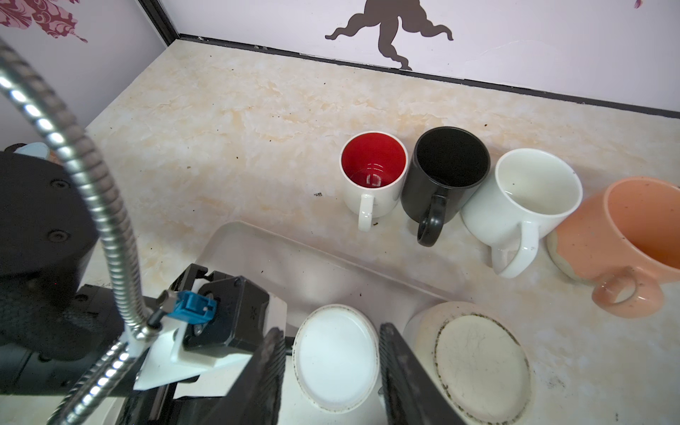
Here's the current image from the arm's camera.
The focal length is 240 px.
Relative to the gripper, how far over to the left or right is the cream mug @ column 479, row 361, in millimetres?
Approximately 115 millimetres to the right.
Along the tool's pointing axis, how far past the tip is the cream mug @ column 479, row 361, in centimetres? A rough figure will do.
Close to 5 centimetres.
